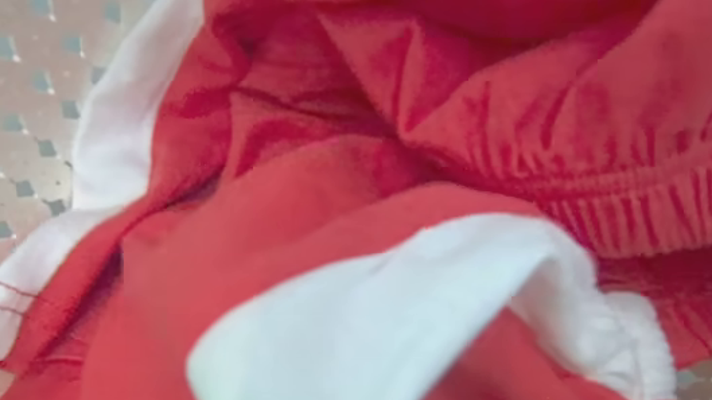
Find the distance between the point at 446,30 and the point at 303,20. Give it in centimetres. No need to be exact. The distance is about 3 centimeters.
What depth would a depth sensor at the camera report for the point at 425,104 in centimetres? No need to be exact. That's 14 centimeters.
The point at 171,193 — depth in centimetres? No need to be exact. Somewhere near 18 centimeters.
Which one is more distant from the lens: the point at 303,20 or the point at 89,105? The point at 89,105, I'd say.
